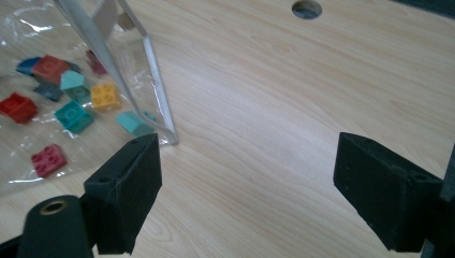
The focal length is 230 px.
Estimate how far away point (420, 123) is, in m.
0.288
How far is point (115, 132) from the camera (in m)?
0.308
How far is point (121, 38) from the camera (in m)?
0.382
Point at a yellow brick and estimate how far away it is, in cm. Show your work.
Position in the image: (104, 96)
Opposite edges: (92, 98), (118, 94)
Size in pixels = sqrt((118 - 92)^2 + (98 - 94)^2) = 26 px
Real size: about 3.3 cm
Depth = focal length * real size / size in pixels = 230 * 3.3 / 26 = 29.2 cm
